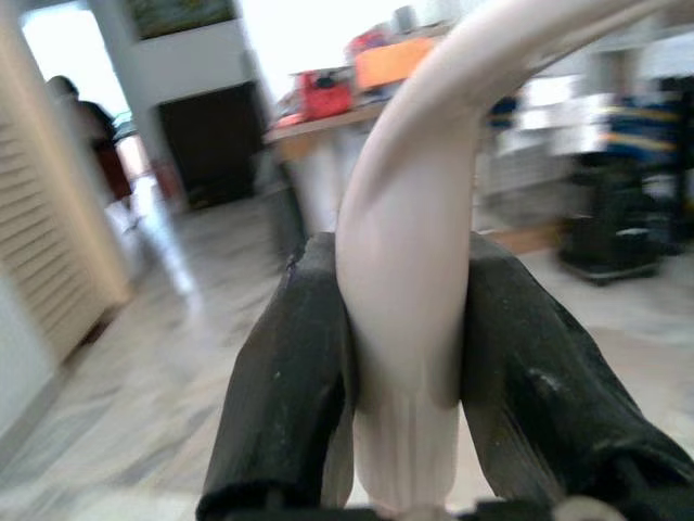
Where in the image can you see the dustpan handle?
(418, 207)

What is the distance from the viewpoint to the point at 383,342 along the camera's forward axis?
0.07m

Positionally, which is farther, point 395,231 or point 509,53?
point 509,53

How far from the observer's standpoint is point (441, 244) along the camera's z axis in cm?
6.3

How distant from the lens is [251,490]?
0.08 m

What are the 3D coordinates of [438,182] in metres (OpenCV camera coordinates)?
(0.013, -0.010, 0.062)

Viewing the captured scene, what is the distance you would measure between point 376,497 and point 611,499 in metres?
0.04

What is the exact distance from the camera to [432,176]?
0.06 meters

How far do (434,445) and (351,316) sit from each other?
0.03m

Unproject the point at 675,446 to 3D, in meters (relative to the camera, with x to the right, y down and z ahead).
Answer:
(0.055, 0.033, 0.074)

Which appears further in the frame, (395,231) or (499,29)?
(499,29)

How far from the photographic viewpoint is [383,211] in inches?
2.43

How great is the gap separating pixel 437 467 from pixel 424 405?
0.88 inches

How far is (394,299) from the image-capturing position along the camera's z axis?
0.07 m

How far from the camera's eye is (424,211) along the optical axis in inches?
2.44

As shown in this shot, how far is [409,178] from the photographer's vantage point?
0.06 m

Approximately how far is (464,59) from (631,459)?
0.08 meters
